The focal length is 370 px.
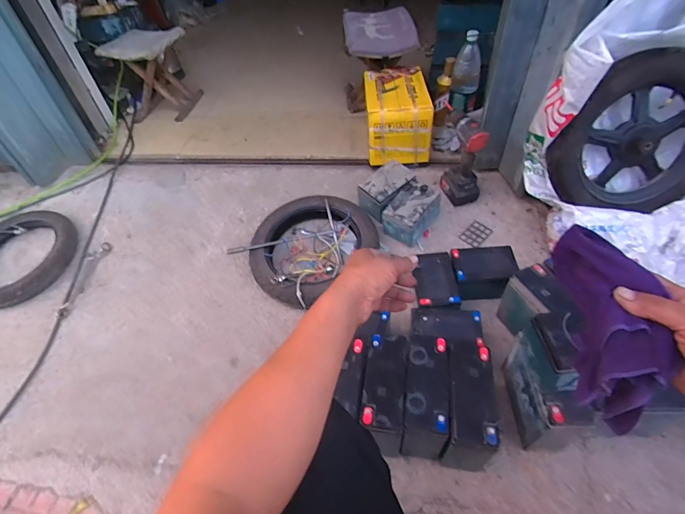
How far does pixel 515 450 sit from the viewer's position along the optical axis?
0.752 meters

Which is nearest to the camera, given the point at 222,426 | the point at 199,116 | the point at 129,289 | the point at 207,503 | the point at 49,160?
the point at 207,503

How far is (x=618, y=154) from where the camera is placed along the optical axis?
2.910 ft

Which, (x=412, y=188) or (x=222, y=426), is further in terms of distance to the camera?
(x=412, y=188)

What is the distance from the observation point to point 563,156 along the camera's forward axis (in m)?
0.862

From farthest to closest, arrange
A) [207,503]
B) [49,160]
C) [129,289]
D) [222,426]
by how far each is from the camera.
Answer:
1. [49,160]
2. [129,289]
3. [222,426]
4. [207,503]

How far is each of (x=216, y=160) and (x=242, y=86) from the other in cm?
65.1

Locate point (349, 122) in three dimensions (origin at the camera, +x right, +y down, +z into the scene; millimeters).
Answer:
(27, -529, 1461)

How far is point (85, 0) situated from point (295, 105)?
3.604ft

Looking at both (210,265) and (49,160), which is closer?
(210,265)

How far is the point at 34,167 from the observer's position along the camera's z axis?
1287 millimetres

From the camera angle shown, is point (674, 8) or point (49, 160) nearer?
point (674, 8)

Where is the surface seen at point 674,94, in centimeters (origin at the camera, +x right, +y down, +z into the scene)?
(74.0, -36.3, 83.1)

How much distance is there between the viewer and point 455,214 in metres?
1.118

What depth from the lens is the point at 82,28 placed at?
1728 millimetres

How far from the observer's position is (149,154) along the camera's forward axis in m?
1.404

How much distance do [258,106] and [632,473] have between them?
5.596ft

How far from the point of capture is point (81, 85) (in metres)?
1.410

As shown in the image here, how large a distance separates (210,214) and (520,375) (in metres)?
0.985

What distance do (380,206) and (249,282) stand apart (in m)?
0.429

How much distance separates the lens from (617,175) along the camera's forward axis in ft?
3.147

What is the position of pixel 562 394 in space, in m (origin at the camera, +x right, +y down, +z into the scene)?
(0.374, 0.233, 0.632)

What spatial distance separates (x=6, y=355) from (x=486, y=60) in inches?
65.88
